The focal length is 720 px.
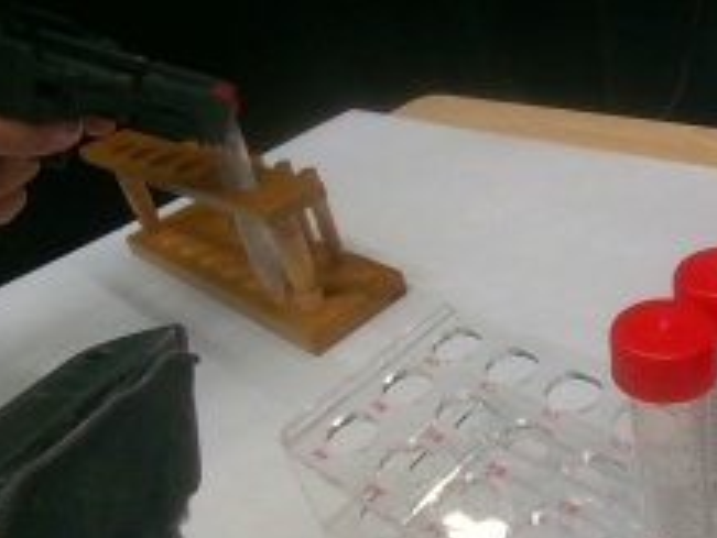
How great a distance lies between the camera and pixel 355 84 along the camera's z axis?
1532 mm

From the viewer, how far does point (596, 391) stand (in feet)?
0.67

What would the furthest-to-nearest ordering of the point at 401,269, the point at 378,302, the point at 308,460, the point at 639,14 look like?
the point at 639,14
the point at 401,269
the point at 378,302
the point at 308,460

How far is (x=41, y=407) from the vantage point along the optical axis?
71 mm

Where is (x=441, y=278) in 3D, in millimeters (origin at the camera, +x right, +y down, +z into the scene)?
(49, 6, 412)

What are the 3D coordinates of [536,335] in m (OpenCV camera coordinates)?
(0.088, 0.032, 0.343)

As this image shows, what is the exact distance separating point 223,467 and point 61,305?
0.803ft

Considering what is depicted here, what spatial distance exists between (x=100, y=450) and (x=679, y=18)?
5.386 feet

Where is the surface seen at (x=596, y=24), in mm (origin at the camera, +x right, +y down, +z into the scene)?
(532, -547, 1573)

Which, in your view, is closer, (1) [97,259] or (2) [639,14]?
(1) [97,259]

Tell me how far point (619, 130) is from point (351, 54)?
1.02 meters

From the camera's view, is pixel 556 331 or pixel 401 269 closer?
pixel 556 331

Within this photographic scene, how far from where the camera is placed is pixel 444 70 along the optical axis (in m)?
1.68

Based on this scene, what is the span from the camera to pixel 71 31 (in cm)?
37.2

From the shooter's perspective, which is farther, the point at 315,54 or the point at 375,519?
the point at 315,54

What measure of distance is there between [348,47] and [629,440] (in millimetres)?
1411

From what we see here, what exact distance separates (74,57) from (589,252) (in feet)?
0.90

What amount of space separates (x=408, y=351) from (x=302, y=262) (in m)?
0.15

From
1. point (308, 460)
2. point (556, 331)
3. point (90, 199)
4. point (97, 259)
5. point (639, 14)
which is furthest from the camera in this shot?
point (639, 14)

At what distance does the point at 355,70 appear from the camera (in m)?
1.52

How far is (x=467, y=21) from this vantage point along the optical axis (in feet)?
5.44

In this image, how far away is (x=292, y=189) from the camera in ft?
1.17

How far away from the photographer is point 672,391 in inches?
4.91
